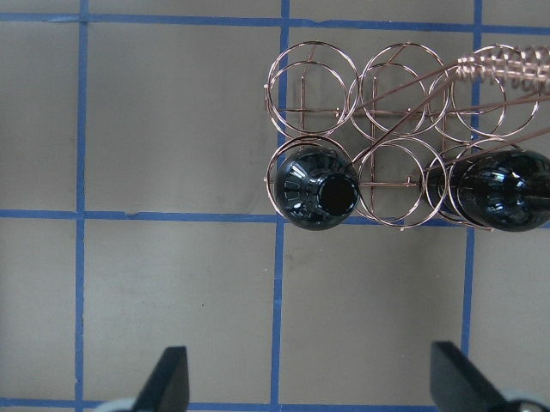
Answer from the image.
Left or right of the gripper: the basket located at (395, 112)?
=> With the gripper as reference, the basket located at (395, 112) sits to the right.
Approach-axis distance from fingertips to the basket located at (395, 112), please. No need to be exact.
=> The along-axis distance from the fingertips to the basket located at (395, 112) works out to 13 in.
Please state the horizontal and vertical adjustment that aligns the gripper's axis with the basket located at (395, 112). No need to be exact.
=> The sideways and vertical offset from the gripper's axis to the basket located at (395, 112) is 5 in to the right and 6 in up.
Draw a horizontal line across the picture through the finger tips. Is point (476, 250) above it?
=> Yes.
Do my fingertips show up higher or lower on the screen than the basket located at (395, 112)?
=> In the picture, the fingertips appear lower than the basket located at (395, 112).
